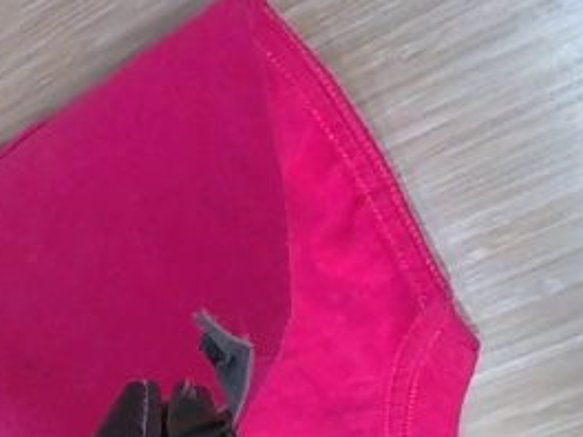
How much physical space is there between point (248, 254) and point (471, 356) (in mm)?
86

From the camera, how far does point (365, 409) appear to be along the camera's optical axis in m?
0.318

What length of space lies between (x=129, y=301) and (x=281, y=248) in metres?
0.060

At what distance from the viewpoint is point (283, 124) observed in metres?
0.288

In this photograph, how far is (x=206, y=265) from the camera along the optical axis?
11.96 inches

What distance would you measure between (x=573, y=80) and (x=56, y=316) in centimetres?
19.3

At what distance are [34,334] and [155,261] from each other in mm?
58

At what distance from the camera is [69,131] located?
293mm

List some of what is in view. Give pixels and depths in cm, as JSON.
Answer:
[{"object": "cloth", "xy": [133, 230], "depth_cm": 30.2}]

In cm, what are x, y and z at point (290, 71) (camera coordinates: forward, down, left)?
(28.2, -4.6, 0.1)

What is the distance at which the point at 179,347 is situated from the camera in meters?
0.315

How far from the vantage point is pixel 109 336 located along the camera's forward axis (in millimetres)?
316

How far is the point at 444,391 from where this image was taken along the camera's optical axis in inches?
12.36

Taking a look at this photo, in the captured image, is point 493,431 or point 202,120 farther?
point 493,431

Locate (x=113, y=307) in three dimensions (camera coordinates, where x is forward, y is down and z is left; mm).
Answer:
(312, 33, 66)

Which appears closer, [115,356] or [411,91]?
[411,91]

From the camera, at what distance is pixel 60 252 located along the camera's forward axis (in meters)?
0.306
